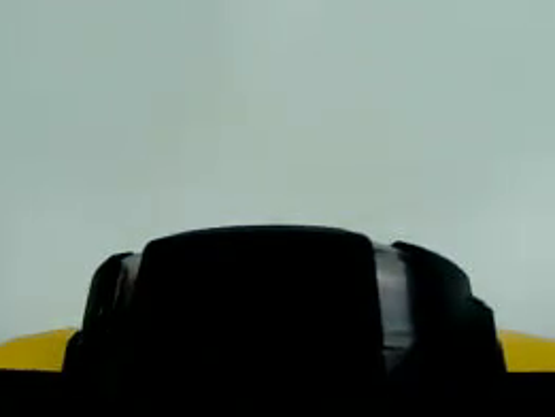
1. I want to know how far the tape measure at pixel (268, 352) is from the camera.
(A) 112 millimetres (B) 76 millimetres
(B)
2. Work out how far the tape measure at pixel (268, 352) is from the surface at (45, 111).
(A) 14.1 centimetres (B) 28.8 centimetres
(A)
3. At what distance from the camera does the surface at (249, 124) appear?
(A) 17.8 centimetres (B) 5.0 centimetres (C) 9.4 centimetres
(A)
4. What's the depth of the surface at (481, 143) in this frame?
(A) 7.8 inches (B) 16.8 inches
(A)
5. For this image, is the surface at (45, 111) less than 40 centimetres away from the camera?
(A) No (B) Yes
(B)
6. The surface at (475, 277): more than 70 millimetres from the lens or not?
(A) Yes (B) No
(A)
